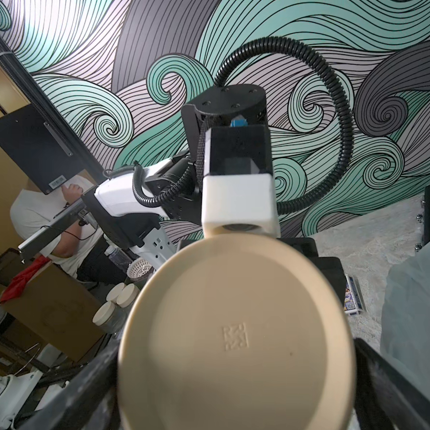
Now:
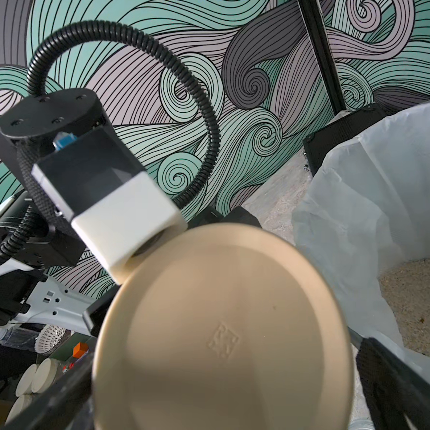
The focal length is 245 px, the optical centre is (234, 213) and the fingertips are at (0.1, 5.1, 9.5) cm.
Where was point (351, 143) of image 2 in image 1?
out of view
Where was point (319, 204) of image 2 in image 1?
[425, 273]
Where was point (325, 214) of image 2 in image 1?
[429, 286]
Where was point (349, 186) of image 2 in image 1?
out of view
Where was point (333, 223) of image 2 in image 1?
out of view
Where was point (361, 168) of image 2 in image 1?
out of view
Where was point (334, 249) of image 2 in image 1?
[427, 327]
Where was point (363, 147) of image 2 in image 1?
out of view
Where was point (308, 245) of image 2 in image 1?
[398, 310]
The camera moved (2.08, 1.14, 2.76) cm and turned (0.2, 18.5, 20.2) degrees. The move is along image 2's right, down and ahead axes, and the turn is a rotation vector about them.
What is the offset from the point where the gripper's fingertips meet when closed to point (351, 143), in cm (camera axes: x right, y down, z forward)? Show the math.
Match in image 1: out of view, so can't triangulate
Depth by eye ≈ 28.2 cm
Right of the camera ≈ 13.5 cm
Down from the camera ≈ -7.6 cm
Offset = (right, down, depth) - fingertips = (13.5, -7.6, 28.2) - (0.1, 5.1, 9.5) = (13.4, -12.7, 18.7) cm
Is that point where the fingertips would close? no
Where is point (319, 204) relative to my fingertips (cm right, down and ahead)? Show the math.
Match in image 1: (425, 273)
Lens distortion: small, but non-square pixels can throw off triangulation
Depth by eye ≈ 25.9 cm
Right of the camera = (x - centre x) · depth / focal length = (319 - 234) · 25.9 / 245 = 9.0 cm
Down from the camera = (y - centre y) · depth / focal length = (204 - 213) · 25.9 / 245 = -1.0 cm
Offset = (right, down, depth) - fingertips = (9.0, -1.0, 25.9) - (0.1, 5.1, 9.5) = (8.9, -6.1, 16.4) cm
Is that point where the fingertips would close? no
